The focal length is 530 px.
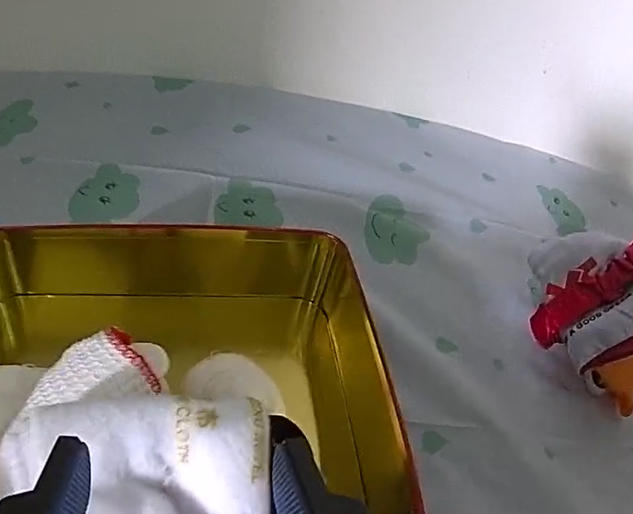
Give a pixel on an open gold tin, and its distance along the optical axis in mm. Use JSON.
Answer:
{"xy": [370, 335], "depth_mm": 213}

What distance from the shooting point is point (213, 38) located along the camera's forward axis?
0.416 metres

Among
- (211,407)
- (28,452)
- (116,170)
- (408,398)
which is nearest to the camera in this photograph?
(28,452)

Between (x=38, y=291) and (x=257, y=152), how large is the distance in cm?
19.6

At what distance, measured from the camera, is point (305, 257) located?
0.259 m

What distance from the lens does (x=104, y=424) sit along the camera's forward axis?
5.58 inches

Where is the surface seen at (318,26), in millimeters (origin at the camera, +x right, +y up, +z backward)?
(11, 190, -409)

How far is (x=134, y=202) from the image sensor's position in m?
0.319

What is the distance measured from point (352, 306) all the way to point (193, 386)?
0.078m

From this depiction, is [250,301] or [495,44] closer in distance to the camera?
[250,301]

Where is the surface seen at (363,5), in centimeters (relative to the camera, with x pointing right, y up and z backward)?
(4.8, 20.3, -39.6)

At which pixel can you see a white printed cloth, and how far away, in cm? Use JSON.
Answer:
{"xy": [179, 479], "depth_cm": 14.5}

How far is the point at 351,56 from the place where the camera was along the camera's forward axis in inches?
16.80

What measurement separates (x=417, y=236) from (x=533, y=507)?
0.188m

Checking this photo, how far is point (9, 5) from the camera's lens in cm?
37.9

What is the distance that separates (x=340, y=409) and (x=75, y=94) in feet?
1.115

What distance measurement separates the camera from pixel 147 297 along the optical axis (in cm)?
25.7

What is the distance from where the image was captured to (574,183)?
45.7 cm

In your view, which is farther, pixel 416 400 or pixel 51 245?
pixel 416 400
